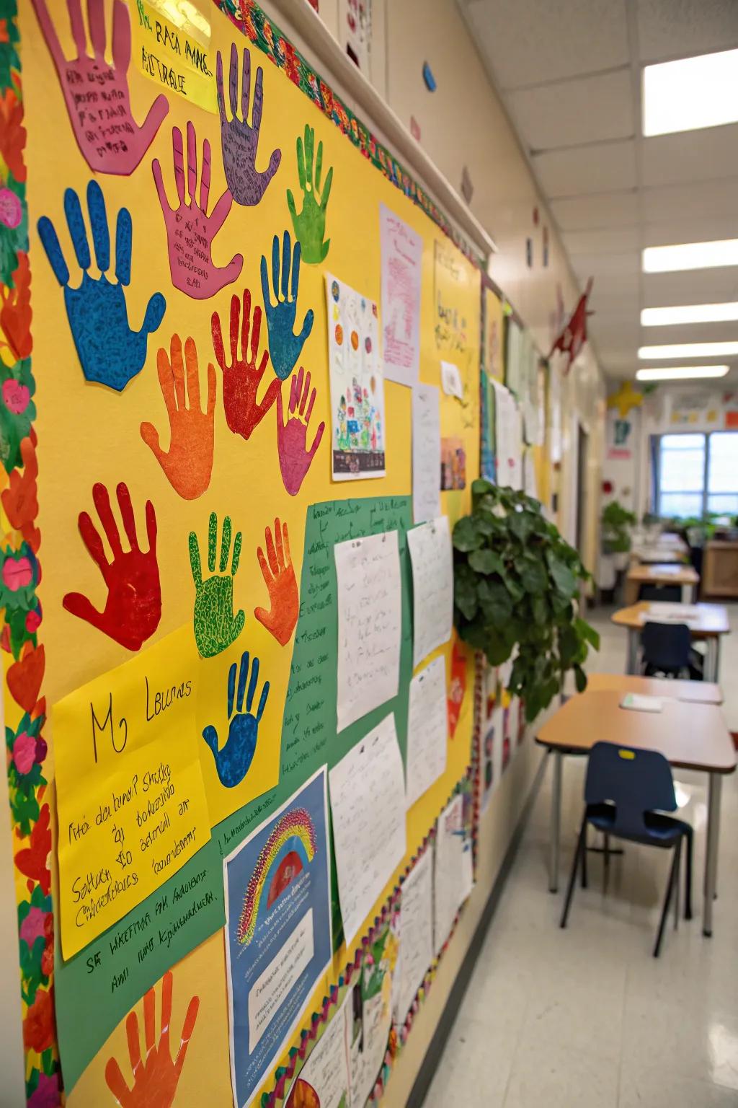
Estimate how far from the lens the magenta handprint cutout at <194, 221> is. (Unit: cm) 74.3
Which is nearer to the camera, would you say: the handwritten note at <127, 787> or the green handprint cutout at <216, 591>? handwritten note
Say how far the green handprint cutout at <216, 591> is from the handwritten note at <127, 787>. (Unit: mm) 195
